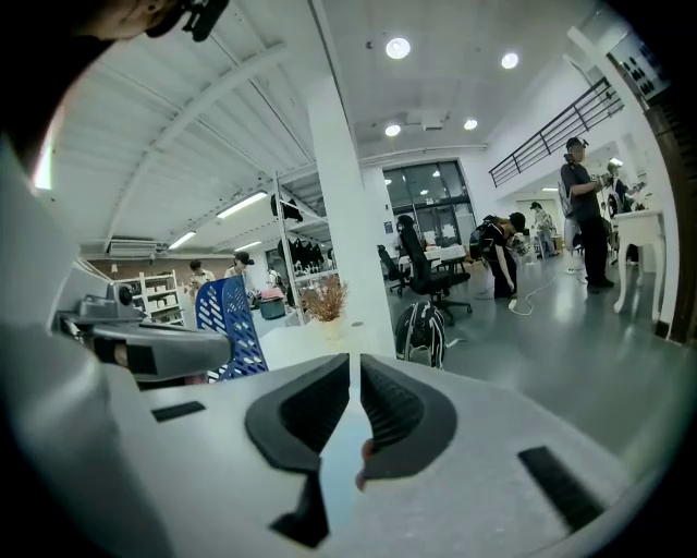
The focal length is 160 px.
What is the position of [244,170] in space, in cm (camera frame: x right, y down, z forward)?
(-173.7, -169.5, 214.7)

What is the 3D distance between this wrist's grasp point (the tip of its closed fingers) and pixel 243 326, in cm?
38.4

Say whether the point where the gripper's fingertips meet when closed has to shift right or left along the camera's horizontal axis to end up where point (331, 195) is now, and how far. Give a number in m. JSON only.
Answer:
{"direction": "left", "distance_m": 0.112}

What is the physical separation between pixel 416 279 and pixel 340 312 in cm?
122.7

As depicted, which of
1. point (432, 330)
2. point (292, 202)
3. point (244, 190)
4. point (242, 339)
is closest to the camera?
point (242, 339)

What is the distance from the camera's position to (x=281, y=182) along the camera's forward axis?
126.7cm

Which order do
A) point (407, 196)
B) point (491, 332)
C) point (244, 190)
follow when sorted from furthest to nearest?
point (407, 196), point (244, 190), point (491, 332)

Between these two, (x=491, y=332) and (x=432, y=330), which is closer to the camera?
(x=432, y=330)

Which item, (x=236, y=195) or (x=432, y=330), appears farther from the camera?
(x=236, y=195)

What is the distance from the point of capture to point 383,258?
3543mm

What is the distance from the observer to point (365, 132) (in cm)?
445.9

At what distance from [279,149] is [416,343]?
9.404ft

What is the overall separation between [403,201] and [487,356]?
617.8cm

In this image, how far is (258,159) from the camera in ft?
6.65

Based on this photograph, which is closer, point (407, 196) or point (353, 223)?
point (353, 223)

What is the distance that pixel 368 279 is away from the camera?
93.7cm

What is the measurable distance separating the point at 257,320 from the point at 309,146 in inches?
98.69

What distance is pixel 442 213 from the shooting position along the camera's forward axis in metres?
5.58

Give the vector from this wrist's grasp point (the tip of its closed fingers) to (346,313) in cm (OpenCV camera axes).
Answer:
(-1.6, 18.2, 86.2)

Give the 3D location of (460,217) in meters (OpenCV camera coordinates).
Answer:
(4.110, -2.136, 5.337)

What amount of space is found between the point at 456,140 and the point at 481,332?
708.1 cm

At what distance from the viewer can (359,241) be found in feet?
3.08

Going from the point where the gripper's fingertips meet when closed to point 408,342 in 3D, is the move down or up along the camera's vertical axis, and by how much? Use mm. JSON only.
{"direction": "down", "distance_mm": 354}

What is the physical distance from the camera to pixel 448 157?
5.00 m

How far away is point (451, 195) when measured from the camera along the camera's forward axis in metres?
5.42

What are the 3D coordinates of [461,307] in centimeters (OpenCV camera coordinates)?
(130.6, 39.9, 171.1)

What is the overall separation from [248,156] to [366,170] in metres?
4.97
